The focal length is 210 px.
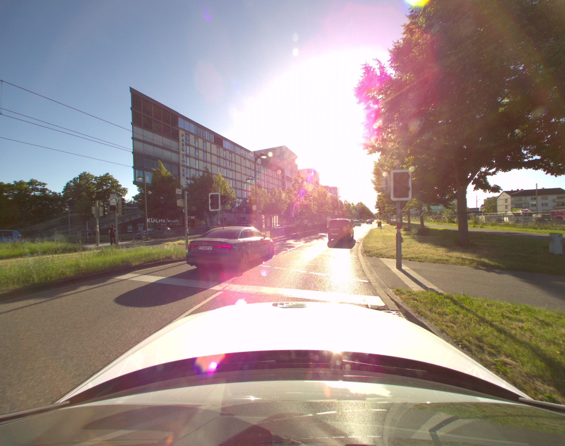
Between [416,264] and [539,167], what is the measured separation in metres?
7.34

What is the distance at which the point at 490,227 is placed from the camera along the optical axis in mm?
26898

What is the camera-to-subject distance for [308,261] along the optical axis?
27.9 feet

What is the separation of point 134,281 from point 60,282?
1506 millimetres

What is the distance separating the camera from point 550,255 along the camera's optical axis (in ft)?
26.3

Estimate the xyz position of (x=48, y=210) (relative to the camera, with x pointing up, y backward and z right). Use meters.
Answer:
(2.69, -52.26, -58.95)

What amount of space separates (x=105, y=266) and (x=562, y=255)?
52.7 feet

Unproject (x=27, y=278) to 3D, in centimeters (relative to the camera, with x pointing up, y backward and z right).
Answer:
(-130, -488, -599)

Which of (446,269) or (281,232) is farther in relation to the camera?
(281,232)

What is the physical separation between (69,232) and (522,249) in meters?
44.2

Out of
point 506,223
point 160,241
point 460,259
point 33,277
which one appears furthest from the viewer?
point 506,223

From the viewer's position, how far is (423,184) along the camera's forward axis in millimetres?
14888

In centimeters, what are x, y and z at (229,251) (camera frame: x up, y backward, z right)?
(-85, -603, -162)

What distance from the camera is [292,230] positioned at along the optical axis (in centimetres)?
2107

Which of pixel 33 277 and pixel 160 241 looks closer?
pixel 33 277

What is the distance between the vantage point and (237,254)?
21.7ft

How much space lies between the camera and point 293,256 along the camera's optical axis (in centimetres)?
941

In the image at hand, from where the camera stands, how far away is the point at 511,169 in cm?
906

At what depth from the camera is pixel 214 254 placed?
5636 millimetres

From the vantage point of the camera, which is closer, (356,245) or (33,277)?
(33,277)

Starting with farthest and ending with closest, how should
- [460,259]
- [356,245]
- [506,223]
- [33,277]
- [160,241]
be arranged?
[506,223] → [160,241] → [356,245] → [460,259] → [33,277]

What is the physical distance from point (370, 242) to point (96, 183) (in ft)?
256

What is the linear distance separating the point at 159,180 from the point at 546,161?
126 feet
